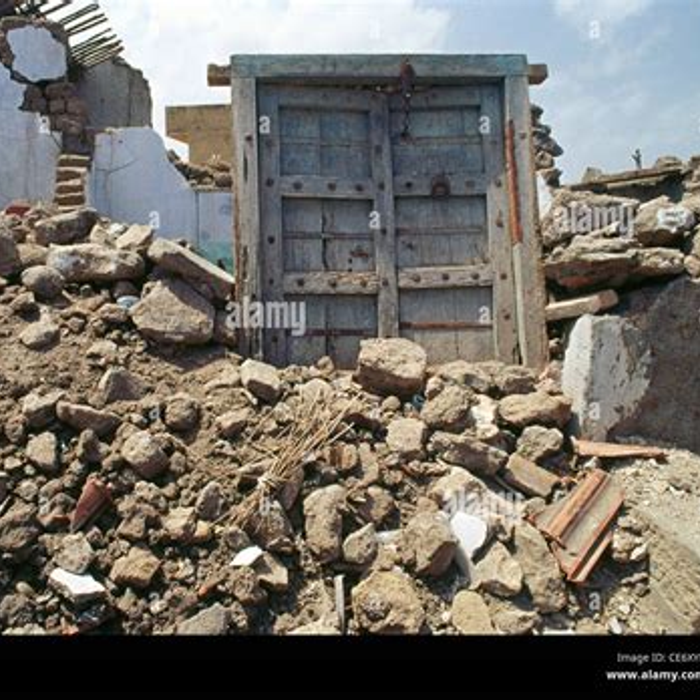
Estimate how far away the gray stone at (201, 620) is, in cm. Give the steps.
Edges: (177, 625), (229, 625)
True size ~ 23.0 cm
Size in pixels = 229 - 177 = 52 px
Focal length ~ 610 px
Depth = focal length * true size / size in pixels = 610 * 23.0 / 52 = 269.8 cm
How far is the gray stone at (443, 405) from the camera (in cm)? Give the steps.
Edges: (422, 408), (470, 408)
True size ~ 29.9 cm
Size in pixels = 470 - 422 = 48 px
Depth = focal length * true size / size in pixels = 610 * 29.9 / 48 = 380.0 cm
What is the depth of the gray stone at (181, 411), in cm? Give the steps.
Edges: (181, 394), (181, 432)
True size ~ 22.2 cm
Size in pixels = 432 - 394 = 38 px
Depth = focal length * true size / size in pixels = 610 * 22.2 / 38 = 356.4 cm
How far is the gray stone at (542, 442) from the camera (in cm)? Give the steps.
Edges: (515, 444), (564, 444)
True size ~ 29.1 cm
Size in pixels = 564 - 515 = 49 px
Depth = focal length * true size / size in pixels = 610 * 29.1 / 49 = 362.3 cm
